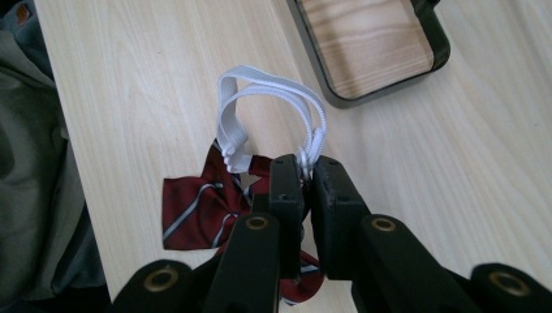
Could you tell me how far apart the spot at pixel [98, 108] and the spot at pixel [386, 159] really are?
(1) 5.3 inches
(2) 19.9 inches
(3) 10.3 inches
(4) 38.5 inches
(3)
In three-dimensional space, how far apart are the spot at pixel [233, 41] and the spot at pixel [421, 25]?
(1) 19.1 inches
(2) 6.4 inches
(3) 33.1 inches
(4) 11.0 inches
(2)
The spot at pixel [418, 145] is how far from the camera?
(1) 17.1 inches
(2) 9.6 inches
(2)
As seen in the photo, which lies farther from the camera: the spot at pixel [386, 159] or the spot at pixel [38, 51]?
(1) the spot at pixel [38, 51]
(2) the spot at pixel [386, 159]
(1)
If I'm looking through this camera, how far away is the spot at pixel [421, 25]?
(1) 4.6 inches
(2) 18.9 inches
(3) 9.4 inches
(3)
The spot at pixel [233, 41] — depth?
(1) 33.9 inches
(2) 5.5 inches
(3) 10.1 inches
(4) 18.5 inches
(3)
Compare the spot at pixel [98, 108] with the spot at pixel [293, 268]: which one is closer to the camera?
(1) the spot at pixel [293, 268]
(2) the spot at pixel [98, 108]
(1)
